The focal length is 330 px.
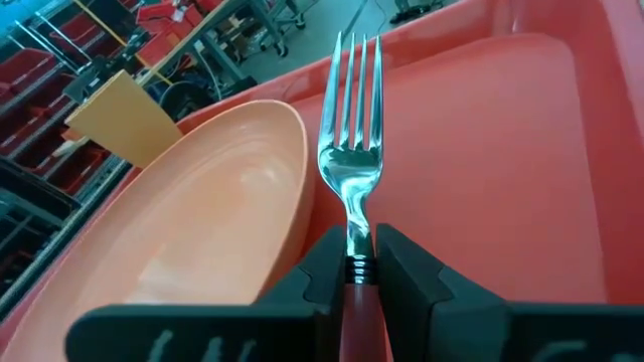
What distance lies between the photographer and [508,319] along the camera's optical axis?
1.44 inches

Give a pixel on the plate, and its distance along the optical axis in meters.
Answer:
(201, 231), 0.236 meters

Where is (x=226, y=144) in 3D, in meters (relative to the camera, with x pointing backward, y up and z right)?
(-0.259, 0.031, -0.077)

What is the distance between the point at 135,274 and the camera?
246mm

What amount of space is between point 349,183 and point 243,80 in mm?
2989

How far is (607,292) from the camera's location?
94mm

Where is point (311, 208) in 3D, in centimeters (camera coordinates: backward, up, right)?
(-16.3, -1.3, -0.6)

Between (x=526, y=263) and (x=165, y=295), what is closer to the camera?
(x=526, y=263)

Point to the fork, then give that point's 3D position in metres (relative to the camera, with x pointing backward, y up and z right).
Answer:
(351,160), at (-0.116, 0.008, 0.010)

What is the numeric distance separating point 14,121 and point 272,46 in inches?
104.83

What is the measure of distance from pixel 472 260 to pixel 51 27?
4.805m

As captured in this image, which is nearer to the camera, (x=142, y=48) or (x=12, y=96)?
(x=142, y=48)

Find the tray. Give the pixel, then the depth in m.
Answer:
[503,151], 0.145 m

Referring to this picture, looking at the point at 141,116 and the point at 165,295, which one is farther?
the point at 141,116

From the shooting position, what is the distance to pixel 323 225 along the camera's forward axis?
0.590ft

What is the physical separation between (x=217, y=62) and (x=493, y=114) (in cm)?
328.6

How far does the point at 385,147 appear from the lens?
0.627ft

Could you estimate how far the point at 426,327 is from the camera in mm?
59

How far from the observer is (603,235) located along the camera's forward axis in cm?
10.4

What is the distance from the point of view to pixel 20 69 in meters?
3.201
